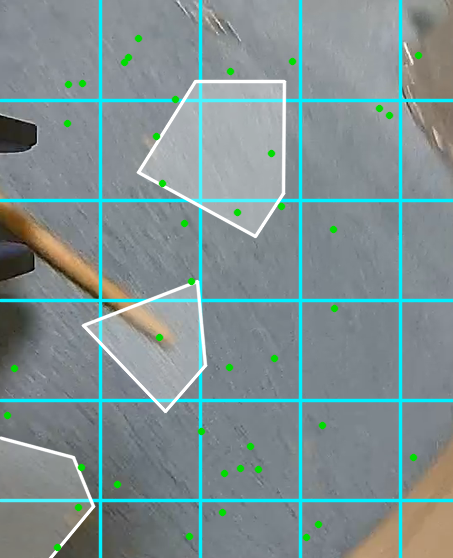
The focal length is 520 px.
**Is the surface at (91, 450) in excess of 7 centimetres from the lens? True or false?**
true

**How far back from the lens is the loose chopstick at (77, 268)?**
15 centimetres

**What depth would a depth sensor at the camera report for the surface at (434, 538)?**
30 centimetres

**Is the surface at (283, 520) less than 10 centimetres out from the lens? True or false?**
false

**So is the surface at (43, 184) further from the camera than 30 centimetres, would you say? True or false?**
false

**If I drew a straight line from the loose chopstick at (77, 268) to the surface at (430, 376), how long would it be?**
14 centimetres

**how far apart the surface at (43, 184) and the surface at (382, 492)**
16 centimetres

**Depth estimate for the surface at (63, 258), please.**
15 centimetres

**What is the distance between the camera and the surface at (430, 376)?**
20 centimetres

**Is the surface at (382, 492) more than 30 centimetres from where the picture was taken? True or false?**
false

